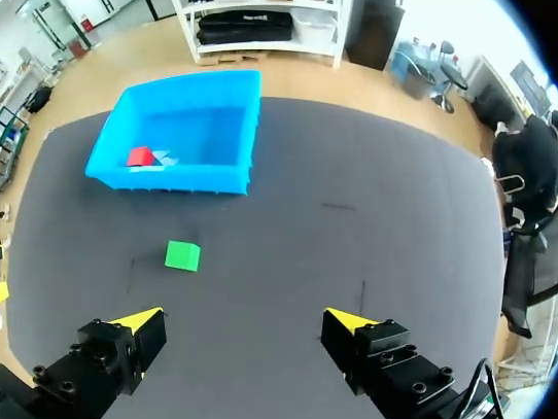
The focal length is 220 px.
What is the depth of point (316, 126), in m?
0.284
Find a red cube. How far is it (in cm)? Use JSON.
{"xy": [139, 155], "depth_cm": 26.6}
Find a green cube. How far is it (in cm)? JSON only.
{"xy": [182, 256], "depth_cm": 23.5}
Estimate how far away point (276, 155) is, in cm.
27.9
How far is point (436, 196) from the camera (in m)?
0.245
